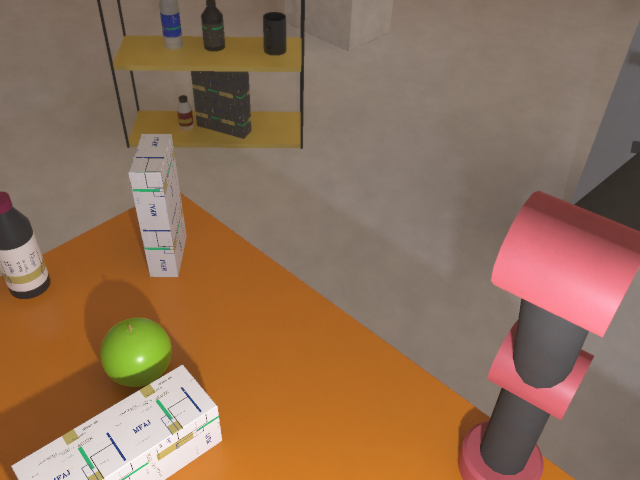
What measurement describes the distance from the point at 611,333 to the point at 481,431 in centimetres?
112.3

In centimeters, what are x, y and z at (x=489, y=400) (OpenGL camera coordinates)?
(39.6, -37.5, -150.6)

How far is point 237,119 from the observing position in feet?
7.226

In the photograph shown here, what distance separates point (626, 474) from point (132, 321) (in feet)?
3.768

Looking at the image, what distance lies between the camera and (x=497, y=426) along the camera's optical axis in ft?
2.076

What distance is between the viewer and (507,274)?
0.383m

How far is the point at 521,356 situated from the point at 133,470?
0.391 metres

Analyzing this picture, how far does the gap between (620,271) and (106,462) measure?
19.84 inches

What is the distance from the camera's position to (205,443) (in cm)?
70.3

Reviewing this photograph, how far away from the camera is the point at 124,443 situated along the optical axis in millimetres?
643

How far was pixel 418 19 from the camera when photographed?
3066 millimetres

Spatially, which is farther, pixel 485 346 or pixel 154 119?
pixel 154 119

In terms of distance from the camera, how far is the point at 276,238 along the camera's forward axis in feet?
6.225

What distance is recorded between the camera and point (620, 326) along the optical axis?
5.530ft

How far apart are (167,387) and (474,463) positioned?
1.098 feet

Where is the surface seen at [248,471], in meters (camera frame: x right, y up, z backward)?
(-0.077, -0.251, -0.699)

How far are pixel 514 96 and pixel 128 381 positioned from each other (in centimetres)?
219.4

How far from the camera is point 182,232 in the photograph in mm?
938

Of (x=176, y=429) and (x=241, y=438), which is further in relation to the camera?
(x=241, y=438)

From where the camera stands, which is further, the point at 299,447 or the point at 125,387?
the point at 125,387

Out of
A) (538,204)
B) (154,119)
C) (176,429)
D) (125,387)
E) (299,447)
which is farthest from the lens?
(154,119)

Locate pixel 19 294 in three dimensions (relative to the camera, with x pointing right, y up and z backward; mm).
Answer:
(-403, -73, -865)

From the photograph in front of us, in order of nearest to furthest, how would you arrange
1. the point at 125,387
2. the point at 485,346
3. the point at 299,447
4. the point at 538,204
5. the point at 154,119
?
the point at 538,204, the point at 299,447, the point at 125,387, the point at 485,346, the point at 154,119
